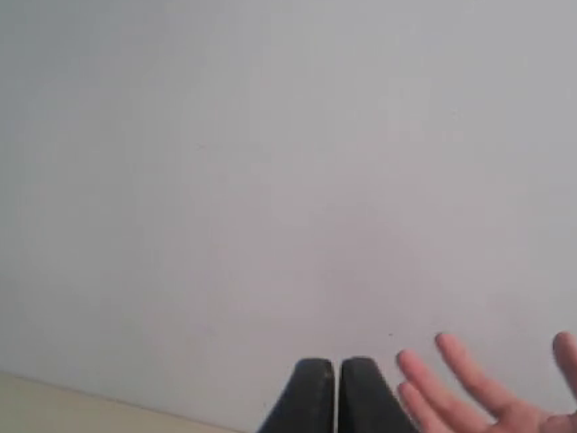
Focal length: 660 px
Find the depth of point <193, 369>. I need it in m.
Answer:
Around 0.839 m.
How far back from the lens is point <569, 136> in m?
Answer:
Around 0.599 m.
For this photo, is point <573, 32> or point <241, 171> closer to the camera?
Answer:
Point <573, 32>.
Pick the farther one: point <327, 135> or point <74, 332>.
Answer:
Point <74, 332>.
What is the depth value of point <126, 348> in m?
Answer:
Around 0.872 m.
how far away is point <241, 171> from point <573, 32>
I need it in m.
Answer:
Around 0.369 m.
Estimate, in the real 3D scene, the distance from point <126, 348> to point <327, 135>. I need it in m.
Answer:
Around 0.400 m.
